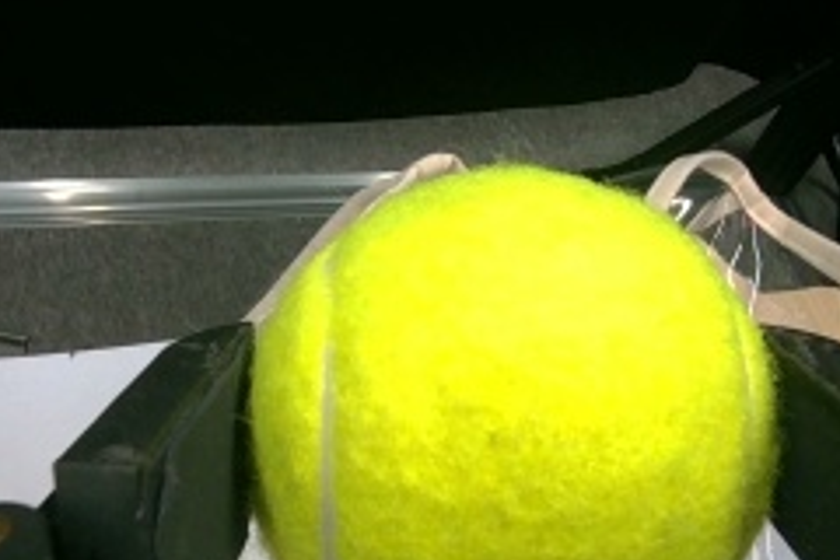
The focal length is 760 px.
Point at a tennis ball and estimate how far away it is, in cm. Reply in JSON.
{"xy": [516, 404], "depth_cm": 7.2}
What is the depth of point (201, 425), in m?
0.076
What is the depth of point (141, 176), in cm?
126.8
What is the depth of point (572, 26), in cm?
129.2
